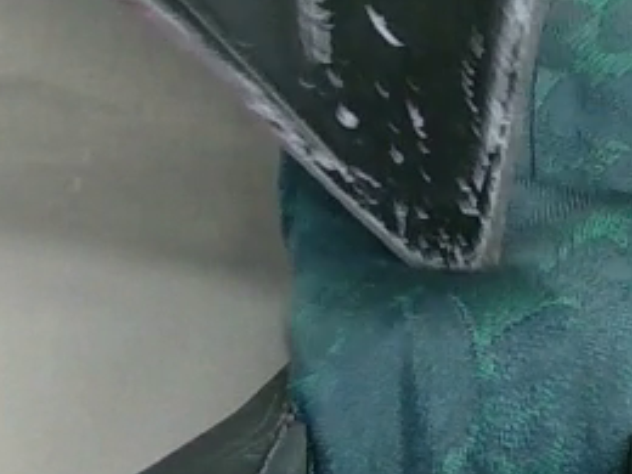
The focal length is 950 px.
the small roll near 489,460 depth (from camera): 11.1 cm
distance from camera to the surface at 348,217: 13.1 cm
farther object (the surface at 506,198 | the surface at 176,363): The surface at 176,363
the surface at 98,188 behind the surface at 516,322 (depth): 5.1 cm
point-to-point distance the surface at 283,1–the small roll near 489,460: 5.8 cm
